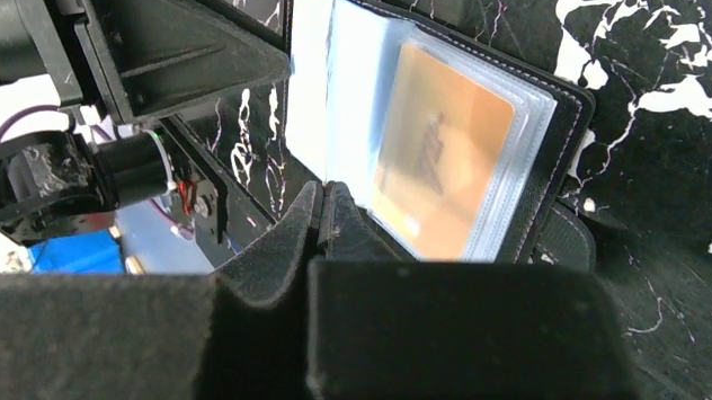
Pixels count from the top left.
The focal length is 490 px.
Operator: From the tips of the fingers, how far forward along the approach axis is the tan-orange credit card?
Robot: 38 mm forward.
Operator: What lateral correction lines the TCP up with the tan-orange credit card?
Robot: 45 mm right, more or less.
